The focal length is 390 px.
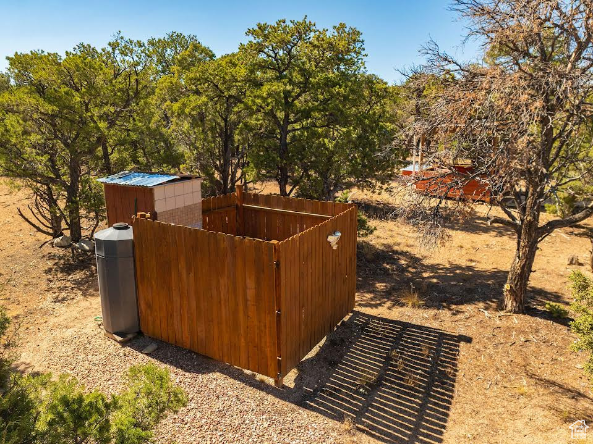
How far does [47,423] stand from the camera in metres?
2.77

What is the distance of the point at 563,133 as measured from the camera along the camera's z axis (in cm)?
732

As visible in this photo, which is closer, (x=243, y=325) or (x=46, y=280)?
(x=243, y=325)

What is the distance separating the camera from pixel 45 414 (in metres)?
2.85

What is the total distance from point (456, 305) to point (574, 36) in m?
5.51

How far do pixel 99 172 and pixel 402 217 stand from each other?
380 inches

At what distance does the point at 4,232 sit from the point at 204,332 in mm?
11843

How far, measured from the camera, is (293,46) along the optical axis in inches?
448

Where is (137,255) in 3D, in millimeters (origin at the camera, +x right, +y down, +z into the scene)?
(-2772, 582, 6850)

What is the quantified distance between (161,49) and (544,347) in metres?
22.6

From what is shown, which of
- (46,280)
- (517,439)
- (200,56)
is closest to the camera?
(517,439)

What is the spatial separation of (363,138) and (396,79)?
589cm

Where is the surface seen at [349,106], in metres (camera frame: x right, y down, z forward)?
(1.50, -3.29, 11.18)

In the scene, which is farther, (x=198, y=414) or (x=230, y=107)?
(x=230, y=107)

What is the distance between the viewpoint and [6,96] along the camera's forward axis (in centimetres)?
970

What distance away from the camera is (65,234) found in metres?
13.4

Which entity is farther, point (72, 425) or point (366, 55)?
point (366, 55)

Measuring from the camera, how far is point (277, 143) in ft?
40.4

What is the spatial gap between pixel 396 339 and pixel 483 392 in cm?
184

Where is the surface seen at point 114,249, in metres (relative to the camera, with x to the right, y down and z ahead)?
(-3.13, 0.47, 6.75)

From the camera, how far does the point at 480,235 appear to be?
1443cm

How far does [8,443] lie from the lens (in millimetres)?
2410

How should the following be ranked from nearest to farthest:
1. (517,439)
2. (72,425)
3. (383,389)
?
(72,425), (517,439), (383,389)
